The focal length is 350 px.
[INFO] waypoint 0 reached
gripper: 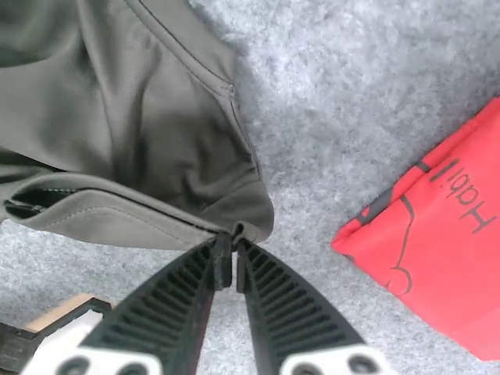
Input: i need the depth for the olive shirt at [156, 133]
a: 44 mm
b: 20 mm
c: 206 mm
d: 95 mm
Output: c
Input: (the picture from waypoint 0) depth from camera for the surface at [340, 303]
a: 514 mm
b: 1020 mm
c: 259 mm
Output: c
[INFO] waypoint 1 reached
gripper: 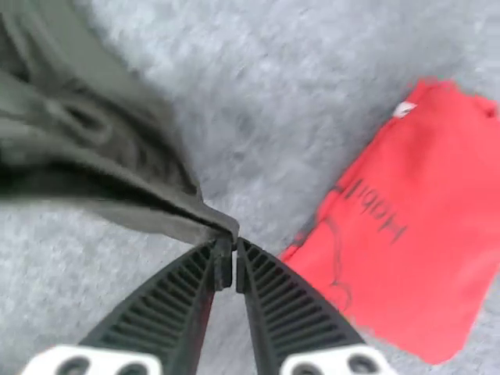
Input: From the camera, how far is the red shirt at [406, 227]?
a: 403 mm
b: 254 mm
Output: b
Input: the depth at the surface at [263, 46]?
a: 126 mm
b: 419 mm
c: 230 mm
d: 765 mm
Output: c
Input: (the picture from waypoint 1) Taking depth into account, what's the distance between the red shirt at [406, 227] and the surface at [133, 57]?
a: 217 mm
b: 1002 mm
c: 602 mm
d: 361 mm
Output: a
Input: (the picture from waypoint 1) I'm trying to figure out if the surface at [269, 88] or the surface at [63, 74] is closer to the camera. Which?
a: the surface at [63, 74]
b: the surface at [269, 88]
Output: a
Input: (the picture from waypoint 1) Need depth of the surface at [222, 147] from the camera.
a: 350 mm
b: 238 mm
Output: b
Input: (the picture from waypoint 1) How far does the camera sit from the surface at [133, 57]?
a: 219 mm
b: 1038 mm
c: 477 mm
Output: a
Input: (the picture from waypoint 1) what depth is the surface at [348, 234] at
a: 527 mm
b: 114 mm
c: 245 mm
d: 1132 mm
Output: c
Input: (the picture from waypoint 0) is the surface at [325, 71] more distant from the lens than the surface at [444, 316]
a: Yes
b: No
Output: b
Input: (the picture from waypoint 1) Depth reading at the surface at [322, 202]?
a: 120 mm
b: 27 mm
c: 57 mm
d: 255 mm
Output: d
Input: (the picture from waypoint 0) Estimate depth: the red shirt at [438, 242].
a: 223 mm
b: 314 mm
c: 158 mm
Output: a
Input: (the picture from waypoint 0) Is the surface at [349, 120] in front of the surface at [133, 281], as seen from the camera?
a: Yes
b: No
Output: a
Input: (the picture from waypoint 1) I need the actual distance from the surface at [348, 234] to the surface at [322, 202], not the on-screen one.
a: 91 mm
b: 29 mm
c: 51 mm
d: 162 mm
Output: b
